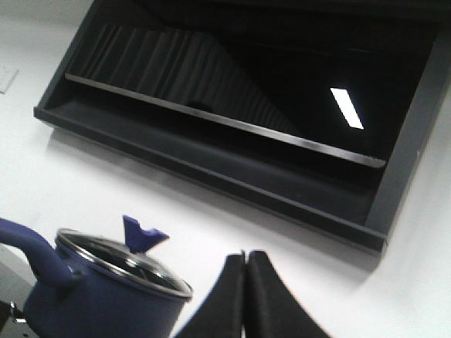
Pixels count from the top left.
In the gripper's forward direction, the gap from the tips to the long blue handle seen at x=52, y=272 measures 211 mm.
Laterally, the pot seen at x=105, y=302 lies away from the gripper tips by 141 mm to the left.
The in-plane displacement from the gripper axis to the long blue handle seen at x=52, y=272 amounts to 185 mm to the left and 140 mm down.
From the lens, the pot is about 377 mm away.
